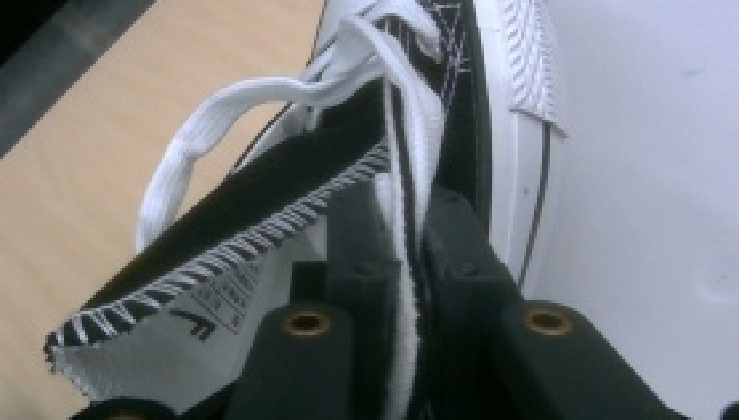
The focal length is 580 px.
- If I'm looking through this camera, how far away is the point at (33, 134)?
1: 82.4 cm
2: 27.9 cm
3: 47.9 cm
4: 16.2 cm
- 3
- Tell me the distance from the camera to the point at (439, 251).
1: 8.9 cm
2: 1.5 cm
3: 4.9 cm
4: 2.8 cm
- 1
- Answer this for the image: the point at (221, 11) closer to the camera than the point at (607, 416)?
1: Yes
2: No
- 2
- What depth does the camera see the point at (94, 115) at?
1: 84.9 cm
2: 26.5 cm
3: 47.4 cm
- 3
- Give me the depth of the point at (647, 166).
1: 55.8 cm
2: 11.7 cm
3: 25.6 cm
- 3
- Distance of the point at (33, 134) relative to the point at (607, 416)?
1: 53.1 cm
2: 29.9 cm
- 1
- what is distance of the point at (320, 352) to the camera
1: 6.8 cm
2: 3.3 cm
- 1
